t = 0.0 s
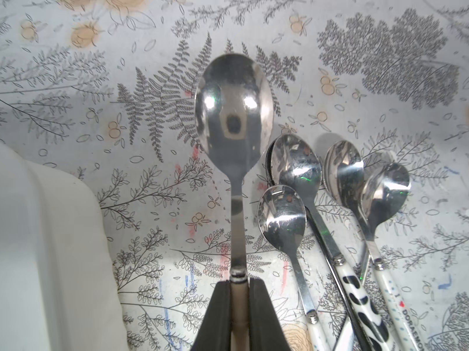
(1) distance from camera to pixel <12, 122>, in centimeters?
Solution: 15.8 cm
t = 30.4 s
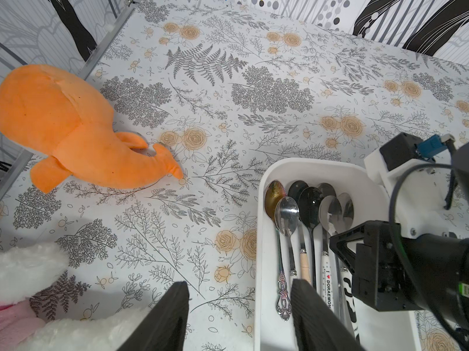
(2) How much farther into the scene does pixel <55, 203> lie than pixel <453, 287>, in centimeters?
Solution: 15.3 cm
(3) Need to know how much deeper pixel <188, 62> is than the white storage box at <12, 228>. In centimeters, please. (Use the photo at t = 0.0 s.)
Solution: 7.9 cm
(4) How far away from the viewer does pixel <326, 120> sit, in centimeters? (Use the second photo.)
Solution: 35.8 cm
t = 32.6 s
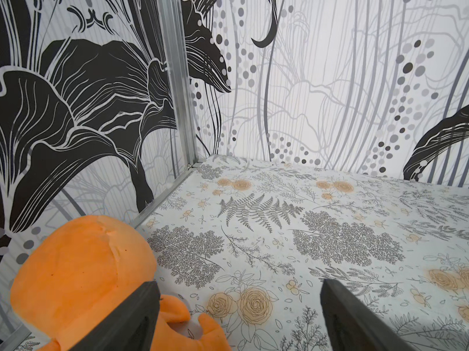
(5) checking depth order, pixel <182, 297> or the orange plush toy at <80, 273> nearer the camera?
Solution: the orange plush toy at <80, 273>
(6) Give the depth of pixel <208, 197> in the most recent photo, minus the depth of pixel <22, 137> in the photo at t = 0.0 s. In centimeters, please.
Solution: 24.7 cm
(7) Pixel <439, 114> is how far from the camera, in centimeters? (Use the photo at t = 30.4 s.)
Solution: 38.0 cm
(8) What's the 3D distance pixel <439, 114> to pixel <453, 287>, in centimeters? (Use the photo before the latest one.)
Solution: 40.1 cm
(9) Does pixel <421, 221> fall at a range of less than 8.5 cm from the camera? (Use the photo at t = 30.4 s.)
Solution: no
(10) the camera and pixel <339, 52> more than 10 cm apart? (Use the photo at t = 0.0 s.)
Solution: yes
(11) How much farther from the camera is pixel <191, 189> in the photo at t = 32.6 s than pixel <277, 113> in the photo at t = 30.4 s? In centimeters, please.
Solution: 7.0 cm
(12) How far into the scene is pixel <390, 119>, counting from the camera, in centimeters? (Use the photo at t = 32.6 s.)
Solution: 39.7 cm
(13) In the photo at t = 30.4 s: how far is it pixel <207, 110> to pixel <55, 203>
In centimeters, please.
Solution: 25.9 cm
